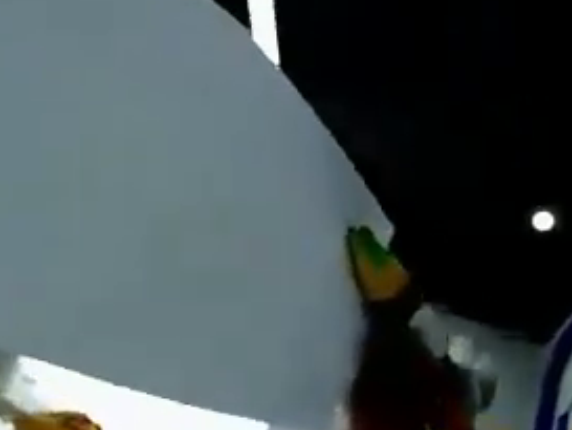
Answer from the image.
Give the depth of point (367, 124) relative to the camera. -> 98.1 inches
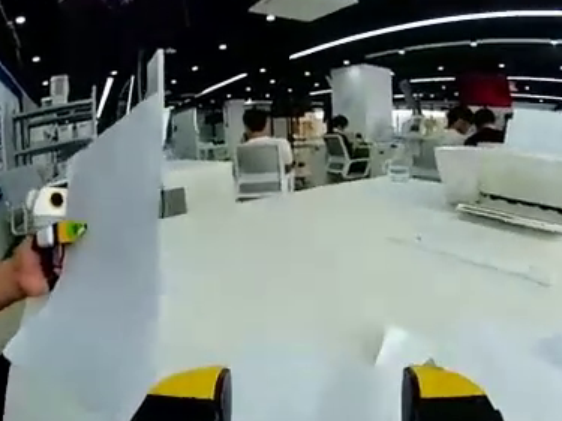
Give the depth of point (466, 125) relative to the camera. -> 91.0 inches
